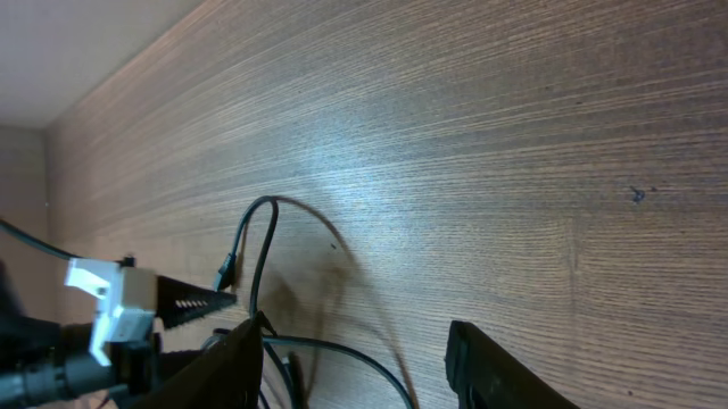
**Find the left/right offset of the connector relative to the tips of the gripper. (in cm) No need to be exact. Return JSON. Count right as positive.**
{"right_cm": -15}

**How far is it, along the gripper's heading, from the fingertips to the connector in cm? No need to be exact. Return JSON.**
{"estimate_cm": 27}

